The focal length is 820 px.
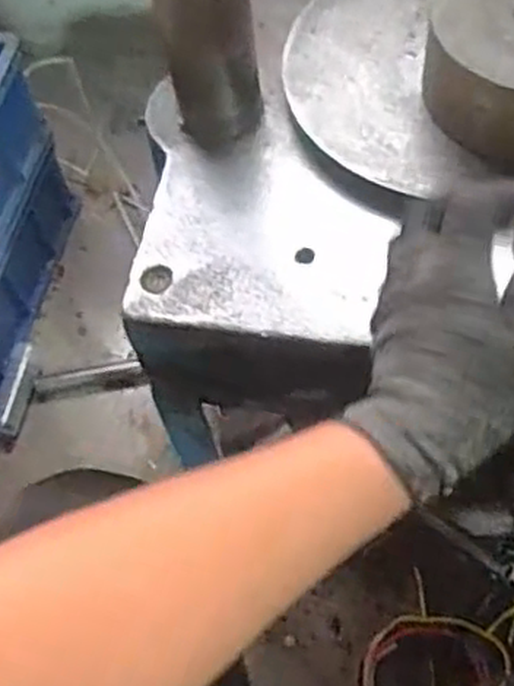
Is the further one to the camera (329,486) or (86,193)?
(86,193)

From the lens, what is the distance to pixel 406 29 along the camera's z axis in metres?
0.62

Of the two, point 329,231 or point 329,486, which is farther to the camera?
point 329,231

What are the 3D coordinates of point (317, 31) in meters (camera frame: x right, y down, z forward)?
(0.048, -0.246, 0.626)

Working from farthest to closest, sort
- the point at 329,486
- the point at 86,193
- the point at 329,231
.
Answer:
the point at 86,193 → the point at 329,231 → the point at 329,486

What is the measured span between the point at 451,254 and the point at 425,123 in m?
0.19

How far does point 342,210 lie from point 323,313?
0.279 ft

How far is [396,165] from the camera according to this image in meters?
0.56

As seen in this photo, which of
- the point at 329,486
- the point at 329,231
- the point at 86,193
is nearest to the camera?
the point at 329,486

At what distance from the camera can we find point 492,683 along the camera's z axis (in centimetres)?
77.2

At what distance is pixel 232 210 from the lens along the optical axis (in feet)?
1.92

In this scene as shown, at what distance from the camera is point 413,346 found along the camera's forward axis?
41.7 cm

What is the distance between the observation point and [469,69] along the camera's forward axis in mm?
509

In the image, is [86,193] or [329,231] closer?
[329,231]

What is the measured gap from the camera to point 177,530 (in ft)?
1.16

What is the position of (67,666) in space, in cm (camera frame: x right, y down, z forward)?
(-7.3, 12.4, 33.4)

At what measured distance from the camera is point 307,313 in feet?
1.76

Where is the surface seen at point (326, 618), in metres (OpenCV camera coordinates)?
(0.071, 0.277, 0.862)

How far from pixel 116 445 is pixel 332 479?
628mm

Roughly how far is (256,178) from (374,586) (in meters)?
0.48

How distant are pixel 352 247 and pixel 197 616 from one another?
0.931 feet

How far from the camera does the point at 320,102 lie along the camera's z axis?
1.939 ft

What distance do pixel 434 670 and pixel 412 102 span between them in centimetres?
55.1
